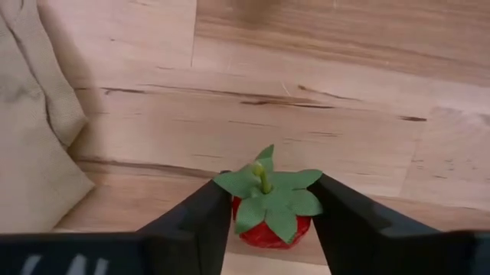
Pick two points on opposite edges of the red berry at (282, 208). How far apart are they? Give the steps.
Real size ≈ 3.2 cm
Opposite edges: (255, 159), (299, 239)
Apparent size = √((299 - 255)² + (239 - 159)²) = 91 px
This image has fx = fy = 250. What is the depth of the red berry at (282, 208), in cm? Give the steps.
Distance from the camera = focal length × real size / apparent size = 250 × 3.2 / 91 = 8.8 cm
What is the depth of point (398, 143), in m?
0.12
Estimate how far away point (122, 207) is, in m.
0.12
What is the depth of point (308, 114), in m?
0.11
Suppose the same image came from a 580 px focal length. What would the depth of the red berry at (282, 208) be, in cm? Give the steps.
Distance from the camera = focal length × real size / apparent size = 580 × 3.2 / 91 = 20.4 cm
